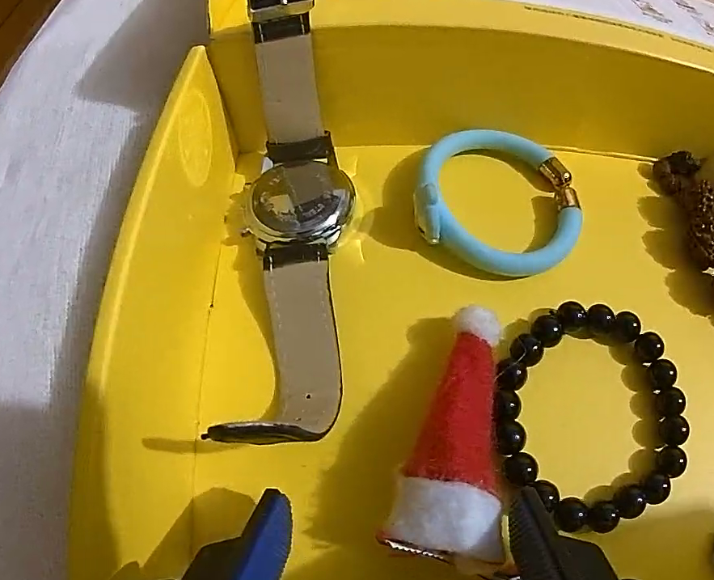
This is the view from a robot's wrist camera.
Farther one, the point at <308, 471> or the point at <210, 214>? the point at <210, 214>
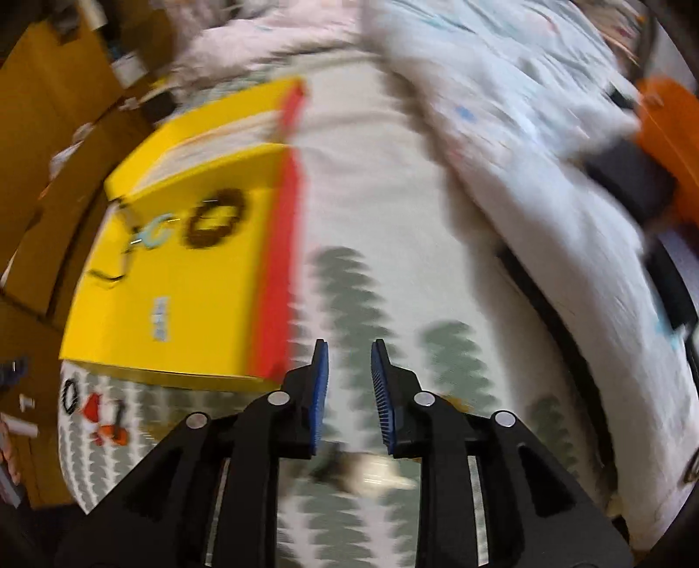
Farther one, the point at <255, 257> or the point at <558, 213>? the point at <255, 257>
